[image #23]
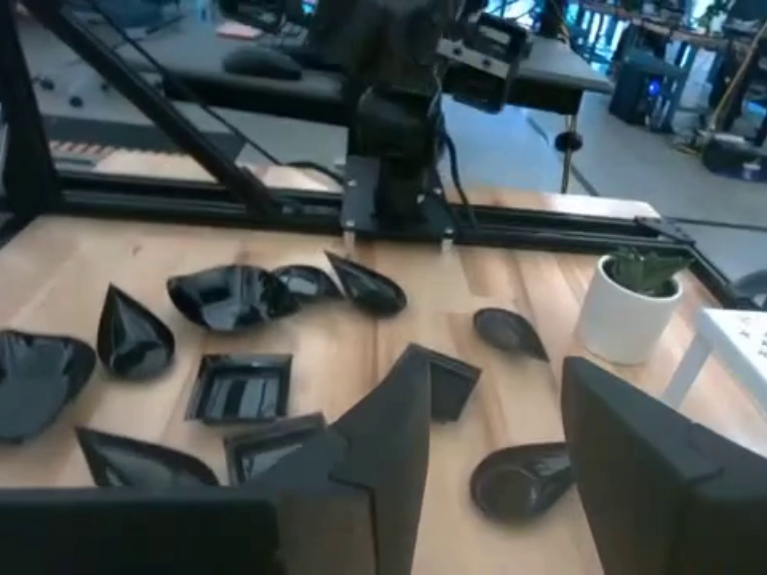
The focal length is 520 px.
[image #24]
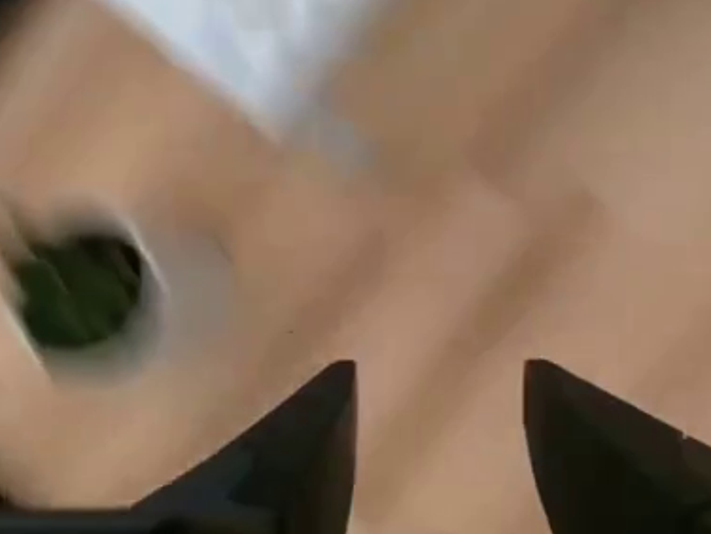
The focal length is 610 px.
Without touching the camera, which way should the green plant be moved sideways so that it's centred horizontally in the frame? Right
